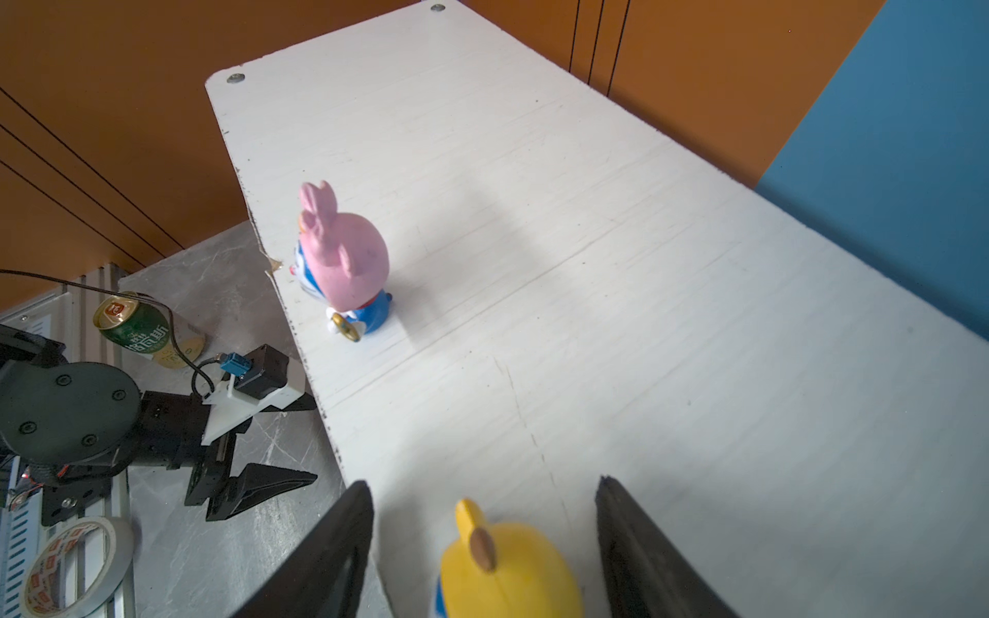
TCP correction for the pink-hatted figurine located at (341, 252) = Left by 3.9 cm, up by 5.7 cm
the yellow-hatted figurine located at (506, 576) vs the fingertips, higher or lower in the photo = Lower
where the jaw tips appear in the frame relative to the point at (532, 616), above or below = Above
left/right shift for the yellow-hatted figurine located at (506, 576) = Right by 0.4 cm
